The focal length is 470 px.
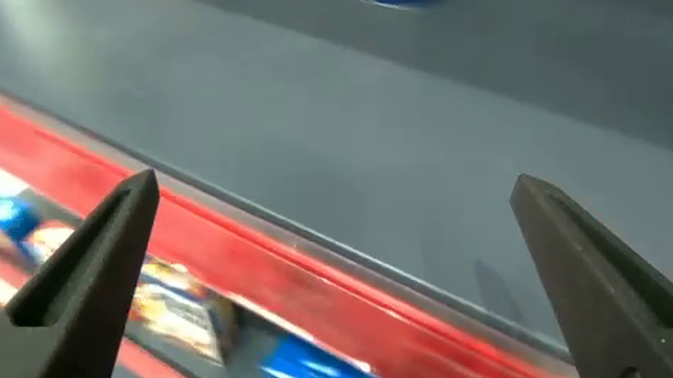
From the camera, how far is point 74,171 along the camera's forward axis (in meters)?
0.208

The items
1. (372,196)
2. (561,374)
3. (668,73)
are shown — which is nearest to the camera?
(561,374)

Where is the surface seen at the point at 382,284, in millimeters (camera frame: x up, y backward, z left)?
(-35, -169, -16)

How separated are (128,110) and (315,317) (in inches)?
5.08

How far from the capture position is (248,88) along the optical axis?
230mm

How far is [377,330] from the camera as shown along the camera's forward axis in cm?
17.5

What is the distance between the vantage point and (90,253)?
0.089 metres

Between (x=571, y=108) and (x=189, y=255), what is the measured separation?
19.2cm

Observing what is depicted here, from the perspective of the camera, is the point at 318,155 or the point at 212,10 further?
the point at 212,10

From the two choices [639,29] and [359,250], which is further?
[639,29]

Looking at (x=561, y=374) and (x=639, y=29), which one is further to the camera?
(x=639, y=29)

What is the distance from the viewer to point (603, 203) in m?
0.197

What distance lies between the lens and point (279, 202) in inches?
7.38

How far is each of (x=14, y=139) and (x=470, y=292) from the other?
21.7cm

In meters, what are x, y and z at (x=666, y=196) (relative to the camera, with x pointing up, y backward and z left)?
(-0.003, -0.200, -0.135)

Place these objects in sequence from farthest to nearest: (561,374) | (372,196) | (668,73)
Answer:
(668,73)
(372,196)
(561,374)

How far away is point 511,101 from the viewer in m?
0.233

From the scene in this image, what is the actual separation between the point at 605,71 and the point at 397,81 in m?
0.108

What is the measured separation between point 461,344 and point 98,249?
12.3 cm

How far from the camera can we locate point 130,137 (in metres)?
0.204

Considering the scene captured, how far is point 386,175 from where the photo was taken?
20.1 cm

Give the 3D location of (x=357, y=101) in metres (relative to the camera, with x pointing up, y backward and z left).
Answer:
(0.042, -0.228, -0.010)

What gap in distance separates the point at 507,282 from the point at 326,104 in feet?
0.373
